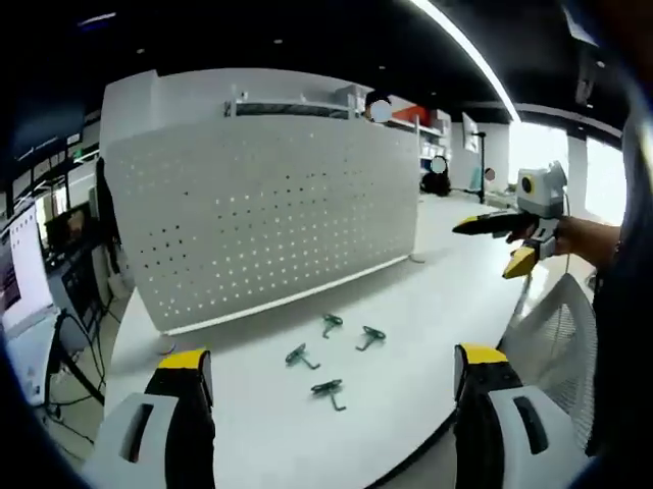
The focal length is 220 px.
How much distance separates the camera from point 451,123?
13.593ft

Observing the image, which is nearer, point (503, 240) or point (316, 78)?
point (503, 240)

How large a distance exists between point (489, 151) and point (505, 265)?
5119 millimetres

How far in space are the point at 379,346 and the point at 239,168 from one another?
37.5cm

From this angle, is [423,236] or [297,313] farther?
[423,236]

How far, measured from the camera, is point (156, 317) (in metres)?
0.301

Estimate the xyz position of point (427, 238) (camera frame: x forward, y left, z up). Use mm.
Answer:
(798, -384, 42)

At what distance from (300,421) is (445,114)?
578.0 centimetres

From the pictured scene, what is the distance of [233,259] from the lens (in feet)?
1.190

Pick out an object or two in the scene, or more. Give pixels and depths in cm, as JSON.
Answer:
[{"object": "perforated mounting plate", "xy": [260, 209], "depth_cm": 36.3}, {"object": "white tabletop", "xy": [429, 306], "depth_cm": 41.7}]

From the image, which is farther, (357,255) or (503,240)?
(503,240)

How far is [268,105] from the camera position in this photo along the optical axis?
2.000 meters

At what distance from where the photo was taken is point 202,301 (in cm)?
35.0

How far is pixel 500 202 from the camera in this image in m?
2.506

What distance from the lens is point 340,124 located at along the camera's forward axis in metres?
0.387

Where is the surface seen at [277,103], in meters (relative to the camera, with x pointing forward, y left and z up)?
(1.981, 0.594, 1.642)

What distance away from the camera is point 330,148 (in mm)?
395

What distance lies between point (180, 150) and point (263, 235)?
8.49 inches
